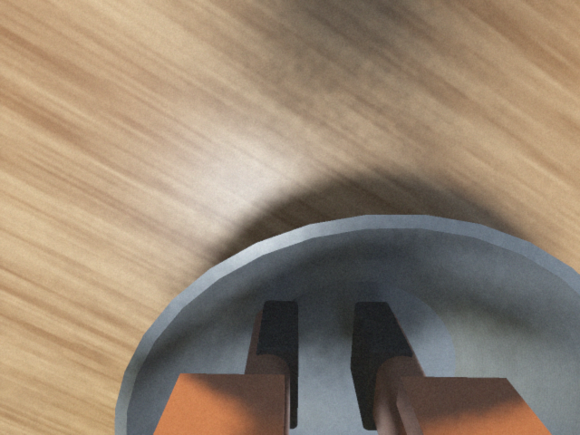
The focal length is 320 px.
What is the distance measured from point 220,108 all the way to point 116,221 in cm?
5.0

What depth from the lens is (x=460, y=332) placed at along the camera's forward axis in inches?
4.22

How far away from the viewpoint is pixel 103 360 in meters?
0.119

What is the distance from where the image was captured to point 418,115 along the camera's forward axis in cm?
9.4

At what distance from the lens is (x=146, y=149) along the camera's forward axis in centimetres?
9.7

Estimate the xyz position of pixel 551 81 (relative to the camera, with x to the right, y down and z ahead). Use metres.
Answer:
(0.074, -0.039, 0.091)

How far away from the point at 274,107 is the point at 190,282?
63mm

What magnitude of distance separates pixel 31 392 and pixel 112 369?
0.114 feet

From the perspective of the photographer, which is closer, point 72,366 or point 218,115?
point 218,115

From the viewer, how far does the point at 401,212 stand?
0.335 feet

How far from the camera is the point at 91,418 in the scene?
0.415ft

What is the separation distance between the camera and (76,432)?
128 mm

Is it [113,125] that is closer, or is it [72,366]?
[113,125]

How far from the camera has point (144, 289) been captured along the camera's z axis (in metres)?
0.110

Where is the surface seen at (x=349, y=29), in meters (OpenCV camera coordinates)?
(0.016, -0.051, 0.088)

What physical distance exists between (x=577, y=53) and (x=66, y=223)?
0.523 ft

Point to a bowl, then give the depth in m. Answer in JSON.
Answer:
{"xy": [402, 262], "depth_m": 0.094}
